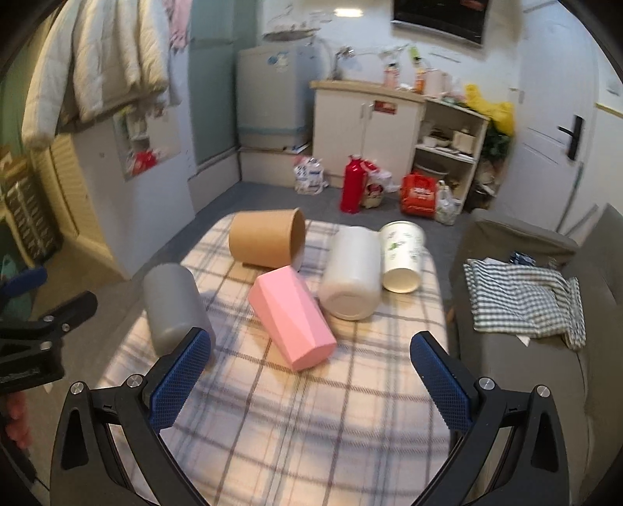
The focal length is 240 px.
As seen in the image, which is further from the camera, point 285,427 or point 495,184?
point 495,184

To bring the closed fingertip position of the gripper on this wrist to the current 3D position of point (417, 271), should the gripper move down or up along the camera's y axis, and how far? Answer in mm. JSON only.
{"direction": "up", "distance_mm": 23}

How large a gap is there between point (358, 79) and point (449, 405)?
208.8 centimetres

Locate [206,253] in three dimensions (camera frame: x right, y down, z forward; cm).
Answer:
(-17.1, -1.3, 36.6)

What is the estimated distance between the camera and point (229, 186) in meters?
1.741

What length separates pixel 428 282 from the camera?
0.334 meters

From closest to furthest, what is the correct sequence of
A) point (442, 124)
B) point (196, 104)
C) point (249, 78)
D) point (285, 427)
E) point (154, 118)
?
point (285, 427) → point (154, 118) → point (196, 104) → point (249, 78) → point (442, 124)

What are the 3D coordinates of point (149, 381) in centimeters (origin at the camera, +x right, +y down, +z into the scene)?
(-5.7, 4.2, 6.3)

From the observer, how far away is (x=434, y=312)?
0.292 m

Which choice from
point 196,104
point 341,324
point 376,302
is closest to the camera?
point 376,302

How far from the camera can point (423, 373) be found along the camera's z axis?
89 millimetres

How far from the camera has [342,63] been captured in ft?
4.670

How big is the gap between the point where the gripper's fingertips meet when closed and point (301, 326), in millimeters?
90

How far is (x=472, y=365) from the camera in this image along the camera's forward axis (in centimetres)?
49.1

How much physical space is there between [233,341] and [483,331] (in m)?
0.607

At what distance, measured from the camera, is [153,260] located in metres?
1.092

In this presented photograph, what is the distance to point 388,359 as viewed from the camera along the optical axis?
245mm

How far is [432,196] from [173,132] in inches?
63.66

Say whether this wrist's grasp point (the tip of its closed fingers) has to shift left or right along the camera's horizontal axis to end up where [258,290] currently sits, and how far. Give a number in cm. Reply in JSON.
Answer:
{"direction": "left", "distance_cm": 5.6}

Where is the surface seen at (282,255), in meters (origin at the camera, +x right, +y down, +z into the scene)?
(-0.036, -0.007, 0.298)

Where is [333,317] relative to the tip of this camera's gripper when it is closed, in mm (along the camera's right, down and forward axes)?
(26, 32, 158)

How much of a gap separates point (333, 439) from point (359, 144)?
166.4cm

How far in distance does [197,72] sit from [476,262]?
1714 millimetres

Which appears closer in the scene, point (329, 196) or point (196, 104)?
point (196, 104)

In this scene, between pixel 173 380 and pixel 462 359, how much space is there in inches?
29.25

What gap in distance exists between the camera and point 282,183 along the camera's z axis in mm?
1752

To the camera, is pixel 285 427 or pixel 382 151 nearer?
pixel 285 427
